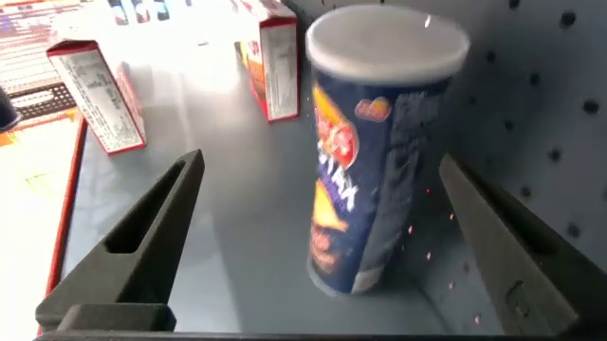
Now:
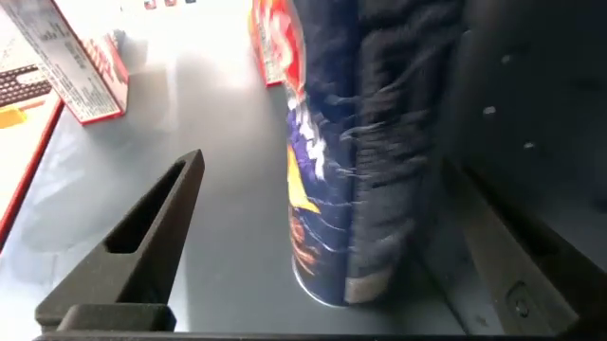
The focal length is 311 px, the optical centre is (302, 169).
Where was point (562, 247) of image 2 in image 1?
on the gripper
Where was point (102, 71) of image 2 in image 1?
[132, 110]
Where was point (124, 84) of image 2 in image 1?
[141, 117]
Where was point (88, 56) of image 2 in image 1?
[123, 99]
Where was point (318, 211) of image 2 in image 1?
[343, 230]
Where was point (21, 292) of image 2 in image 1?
hidden
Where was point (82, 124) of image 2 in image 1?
[109, 154]
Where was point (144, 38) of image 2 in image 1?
[148, 72]
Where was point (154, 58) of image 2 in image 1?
[161, 92]
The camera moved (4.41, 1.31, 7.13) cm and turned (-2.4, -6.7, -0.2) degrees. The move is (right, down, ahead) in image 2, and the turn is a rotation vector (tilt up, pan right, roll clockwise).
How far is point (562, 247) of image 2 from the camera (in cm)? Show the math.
Match in image 1: it moves with the camera, so can't triangulate
Estimated depth: about 7.7 cm
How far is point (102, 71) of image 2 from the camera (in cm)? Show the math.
Match in image 1: (132, 110)
Lens distortion: small
With the camera's turn undone = (132, 110) rotated by (2.4, 6.7, 0.2) degrees = (176, 99)
Parallax in x = 176 - 102 = 74 px
Pixels from centre = 176 - 302 = -126 px
Depth = (focal length * move right - pixels from centre * move ahead) / parallax = (311 * 4.41 - (-126) * 7.13) / 74 = (1371.51 - (-898.38)) / 74 = 2269.89 / 74 = 30.7 cm
